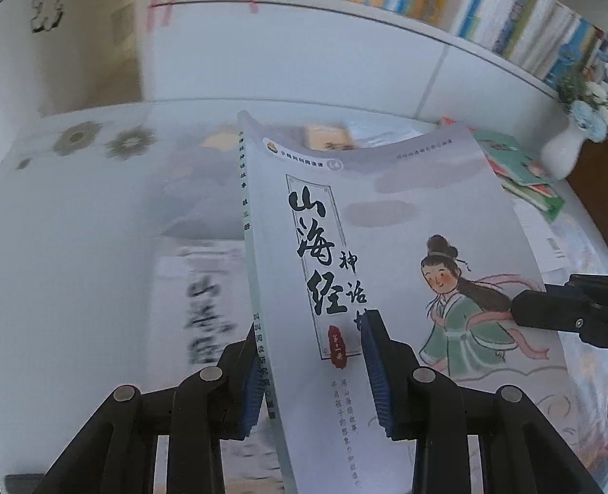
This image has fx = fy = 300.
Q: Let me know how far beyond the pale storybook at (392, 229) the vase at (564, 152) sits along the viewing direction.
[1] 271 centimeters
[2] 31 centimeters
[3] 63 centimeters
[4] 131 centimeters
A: 2
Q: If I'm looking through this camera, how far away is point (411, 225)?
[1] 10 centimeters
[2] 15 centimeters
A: 2
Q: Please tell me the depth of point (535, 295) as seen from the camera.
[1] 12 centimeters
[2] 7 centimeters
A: 1
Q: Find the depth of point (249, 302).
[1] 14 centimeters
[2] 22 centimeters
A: 2
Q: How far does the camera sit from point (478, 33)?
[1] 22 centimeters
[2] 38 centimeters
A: 2
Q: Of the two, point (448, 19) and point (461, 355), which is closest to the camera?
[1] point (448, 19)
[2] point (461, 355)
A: 2
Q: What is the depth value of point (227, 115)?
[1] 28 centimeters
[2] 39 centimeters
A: 2
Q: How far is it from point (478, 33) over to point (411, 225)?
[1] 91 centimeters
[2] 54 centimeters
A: 2
